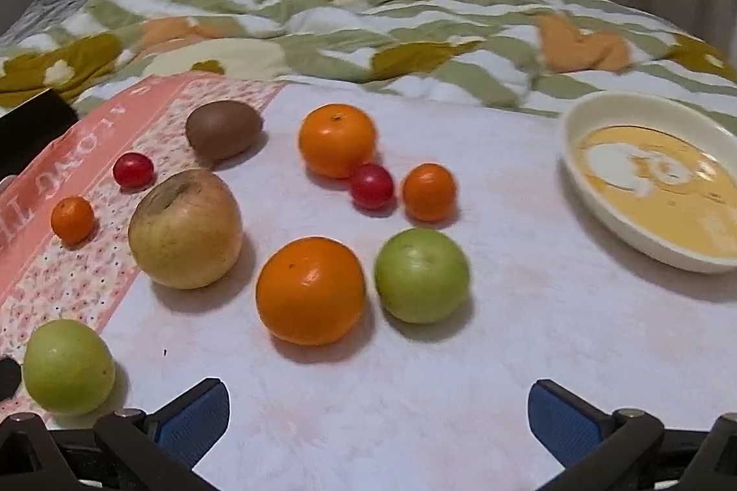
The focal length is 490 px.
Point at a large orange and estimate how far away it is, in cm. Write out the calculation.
Location: (312, 284)
Endpoints: (255, 291), (365, 291)
Size in pixels = 365 - 255 = 110 px
Physical size ≈ 5.7 cm
Depth = focal length × physical size / size in pixels = 490 × 5.7 / 110 = 25.4 cm
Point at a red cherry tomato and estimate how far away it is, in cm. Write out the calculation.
Location: (370, 181)
Endpoints: (371, 163), (371, 210)
Size in pixels = 210 - 163 = 47 px
Physical size ≈ 3.1 cm
Depth = focal length × physical size / size in pixels = 490 × 3.1 / 47 = 32.3 cm
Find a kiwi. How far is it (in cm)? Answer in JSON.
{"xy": [218, 128], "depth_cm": 35.2}
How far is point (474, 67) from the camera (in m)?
0.72
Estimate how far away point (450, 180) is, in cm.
30.2
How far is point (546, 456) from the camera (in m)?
0.22
